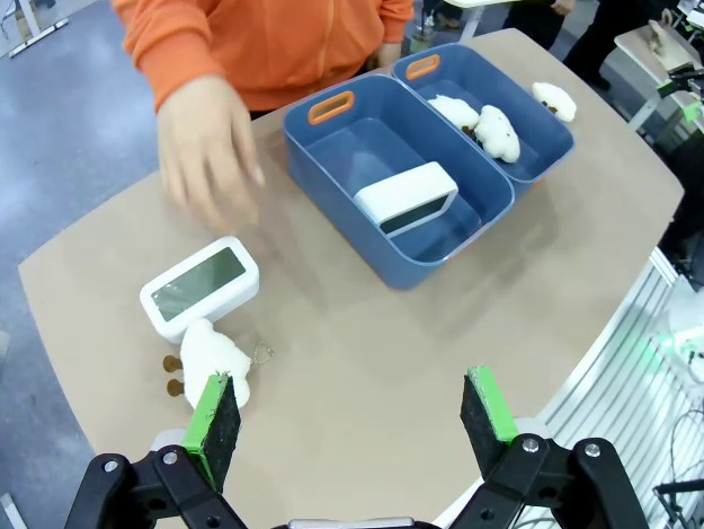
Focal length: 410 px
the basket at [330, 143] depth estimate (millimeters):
598
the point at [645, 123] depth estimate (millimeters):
2299
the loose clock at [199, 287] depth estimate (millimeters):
440
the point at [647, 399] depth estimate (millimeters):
664
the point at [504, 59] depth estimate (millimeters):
803
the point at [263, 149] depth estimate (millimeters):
587
